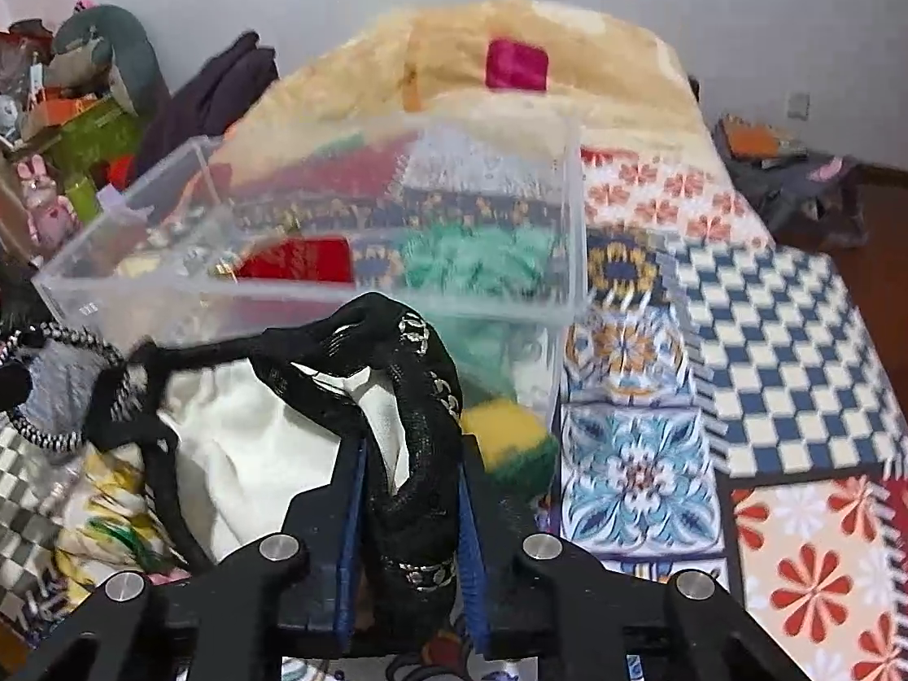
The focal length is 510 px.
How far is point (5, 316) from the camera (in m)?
0.627
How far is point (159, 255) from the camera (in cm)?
29.3
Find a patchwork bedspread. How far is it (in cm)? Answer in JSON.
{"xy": [783, 312], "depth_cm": 21.8}
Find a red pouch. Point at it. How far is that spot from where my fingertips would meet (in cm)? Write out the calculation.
Where the fingertips would meet: at (405, 469), depth ≈ 12.9 cm
Red pouch: at (299, 262), depth ≈ 27.9 cm
Ahead = object depth − fingertip depth = 27.9 − 12.9 = 15.0 cm
Right of the fingertips ≈ -5.9 cm
Down from the fingertips ≈ -7.5 cm
Straight-line distance = √(ahead² + right² + down²) = √(15.0² + (-5.9)² + (-7.5)²) = 17.8 cm
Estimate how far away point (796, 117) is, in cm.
114.4
